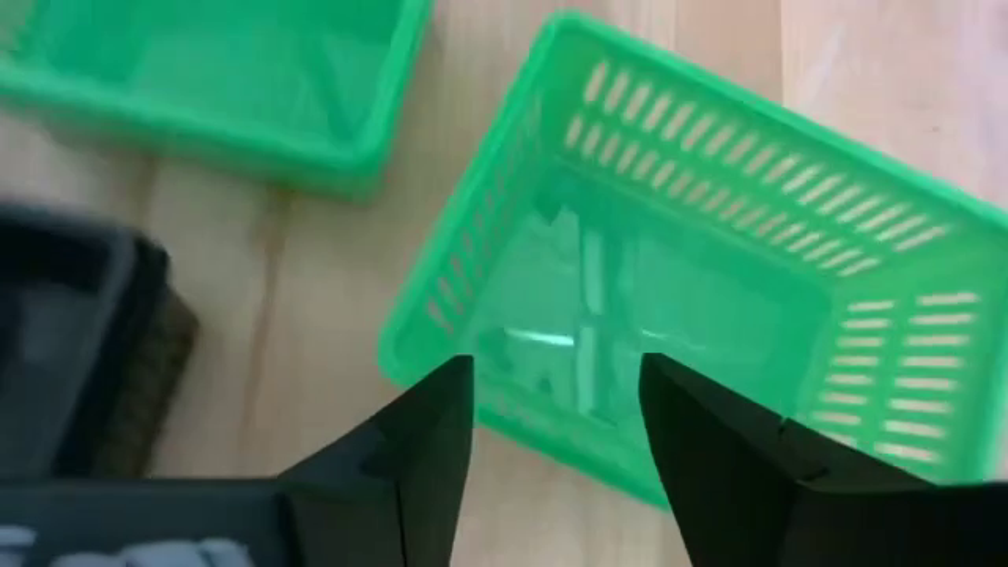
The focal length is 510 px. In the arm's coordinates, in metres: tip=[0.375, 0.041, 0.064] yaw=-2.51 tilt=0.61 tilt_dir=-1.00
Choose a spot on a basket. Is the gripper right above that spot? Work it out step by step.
Basket: at (670, 222)
Spot straight below the gripper: (531, 388)
Offset right in the image: about 0.052 m
Offset up in the image: about 0.061 m
Image right, in the arm's axes = (cos(yaw), sin(yaw)) = (cos(-2.51), sin(-2.51)) = (-0.807, -0.590)
Image up, in the arm's axes = (-sin(yaw), cos(yaw)) = (0.590, -0.807)
Move = offset right * image right + offset up * image up = 0.052 * (-0.807, -0.590) + 0.061 * (0.590, -0.807) = (-0.006, -0.080) m
New position = tip + move = (0.375, 0.041) + (-0.006, -0.080) = (0.369, -0.039) m
Length of the move = sqrt((-0.006)^2 + (-0.080)^2) = 0.080 m
Lined up (within 0.02 m)? 0.080 >= 0.02, so no
